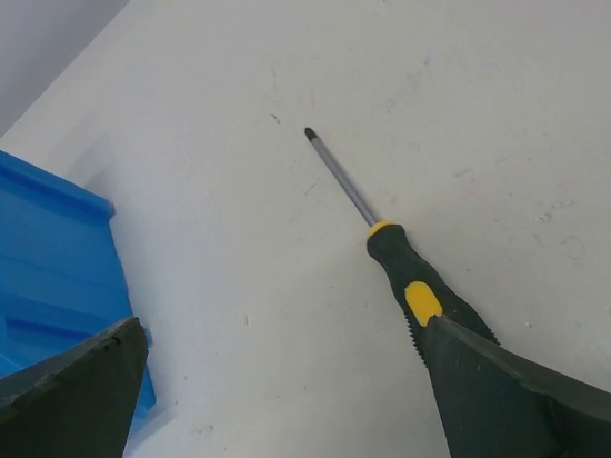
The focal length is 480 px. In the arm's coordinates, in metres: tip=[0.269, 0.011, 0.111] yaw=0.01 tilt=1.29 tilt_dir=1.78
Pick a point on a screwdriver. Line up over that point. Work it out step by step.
Screwdriver: pixel (426, 297)
Where the gripper would land: (407, 368)
Error right in the picture ≈ 0.020 m
Error up in the picture ≈ 0.025 m
Picture right, in the arm's axes = (cos(yaw), sin(yaw)) = (cos(0.01), sin(0.01)) = (1.000, 0.010)
Picture up, in the arm's axes = (-sin(yaw), cos(yaw)) = (-0.010, 1.000)
Move = error right × picture right + error up × picture up = 0.020 × (1.000, 0.010) + 0.025 × (-0.010, 1.000) = (0.020, 0.025) m
New position = tip + move = (0.269, 0.011) + (0.020, 0.025) = (0.289, 0.036) m
Distance to move = √(0.020² + 0.025²) = 0.032 m
Lined up before moving (within 0.02 m)? 0.032 ≥ 0.02, so no
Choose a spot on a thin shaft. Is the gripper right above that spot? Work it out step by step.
Thin shaft: pixel (323, 152)
Where the gripper would land: (407, 368)
Error right in the picture ≈ -0.040 m
Error up in the picture ≈ 0.131 m
Picture right, in the arm's axes = (cos(yaw), sin(yaw)) = (cos(0.01), sin(0.01)) = (1.000, 0.010)
Picture up, in the arm's axes = (-sin(yaw), cos(yaw)) = (-0.010, 1.000)
Move = error right × picture right + error up × picture up = -0.040 × (1.000, 0.010) + 0.131 × (-0.010, 1.000) = (-0.041, 0.131) m
New position = tip + move = (0.269, 0.011) + (-0.041, 0.131) = (0.228, 0.142) m
Distance to move = √((-0.041)² + 0.131²) = 0.137 m
Lined up (within 0.02 m)? 0.137 ≥ 0.02, so no
